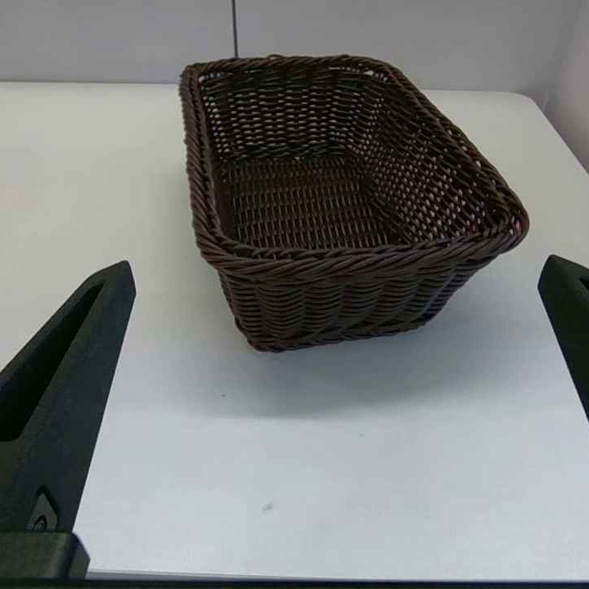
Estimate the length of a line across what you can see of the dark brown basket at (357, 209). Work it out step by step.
Actual span: about 21.5 cm
Edges: (192, 213), (495, 169)
Span in the image = sqrt((495 - 192)^2 + (213 - 169)^2) = 306 px
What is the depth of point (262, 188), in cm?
52.6
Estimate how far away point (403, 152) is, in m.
0.48
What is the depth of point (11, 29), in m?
0.70
